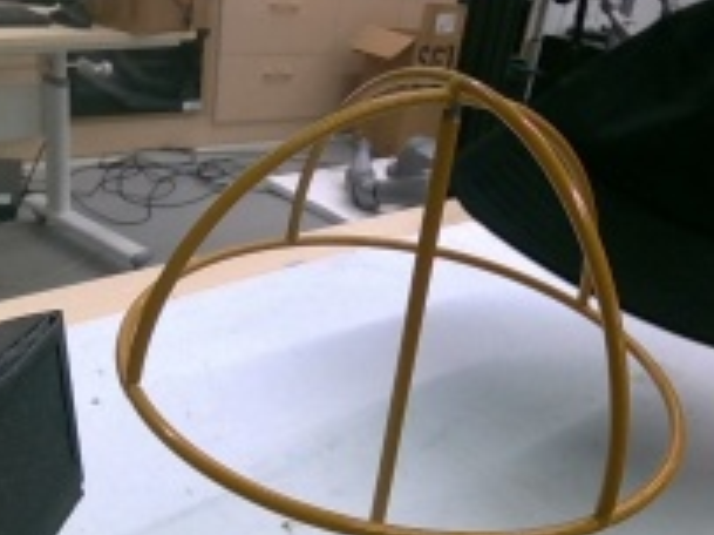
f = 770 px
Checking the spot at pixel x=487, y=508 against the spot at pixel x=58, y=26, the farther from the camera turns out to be the spot at pixel x=58, y=26.
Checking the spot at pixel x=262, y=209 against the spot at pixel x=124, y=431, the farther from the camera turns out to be the spot at pixel x=262, y=209.
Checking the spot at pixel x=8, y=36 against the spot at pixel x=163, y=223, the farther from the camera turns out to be the spot at pixel x=163, y=223.
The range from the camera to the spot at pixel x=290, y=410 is 0.50 m.
